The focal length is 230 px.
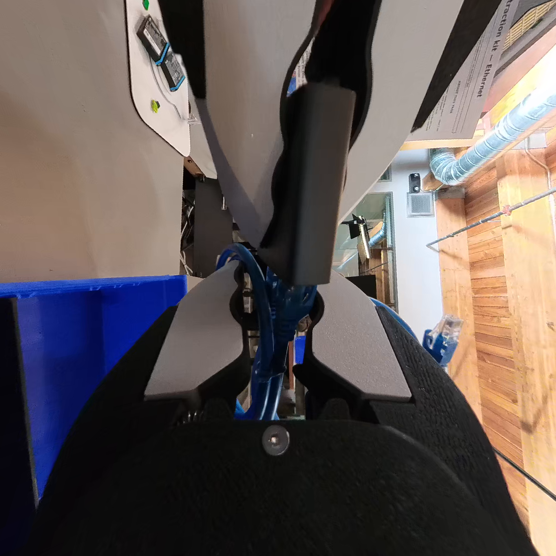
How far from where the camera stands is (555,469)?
2161 mm

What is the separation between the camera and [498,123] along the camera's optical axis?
200.2 cm

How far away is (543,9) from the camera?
14.15 inches

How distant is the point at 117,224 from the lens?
0.304 m

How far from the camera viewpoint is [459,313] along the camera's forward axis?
11.460ft

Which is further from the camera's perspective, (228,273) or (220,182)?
(228,273)

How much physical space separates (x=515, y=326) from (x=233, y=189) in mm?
3378

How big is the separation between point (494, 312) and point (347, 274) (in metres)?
1.965

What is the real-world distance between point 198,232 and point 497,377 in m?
4.189

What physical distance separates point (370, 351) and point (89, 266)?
31.0 cm

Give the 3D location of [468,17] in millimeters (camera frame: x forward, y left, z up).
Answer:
(65, -53, 72)

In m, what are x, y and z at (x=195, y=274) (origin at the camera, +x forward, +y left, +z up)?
(0.554, 0.195, 0.008)

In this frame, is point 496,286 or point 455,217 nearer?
point 496,286

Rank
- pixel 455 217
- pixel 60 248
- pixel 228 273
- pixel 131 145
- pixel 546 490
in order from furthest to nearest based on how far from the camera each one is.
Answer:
pixel 455 217, pixel 546 490, pixel 131 145, pixel 60 248, pixel 228 273

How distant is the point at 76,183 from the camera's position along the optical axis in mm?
250

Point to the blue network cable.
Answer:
[281, 325]

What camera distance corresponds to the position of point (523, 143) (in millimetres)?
2427

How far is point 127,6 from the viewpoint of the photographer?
1.054ft
